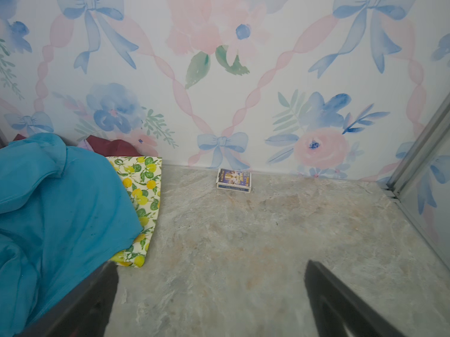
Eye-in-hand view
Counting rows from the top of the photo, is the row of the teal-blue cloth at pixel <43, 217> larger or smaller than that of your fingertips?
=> smaller
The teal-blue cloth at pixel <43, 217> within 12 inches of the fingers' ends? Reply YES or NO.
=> NO
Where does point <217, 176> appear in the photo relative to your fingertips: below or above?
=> above
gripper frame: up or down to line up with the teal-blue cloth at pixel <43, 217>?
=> down
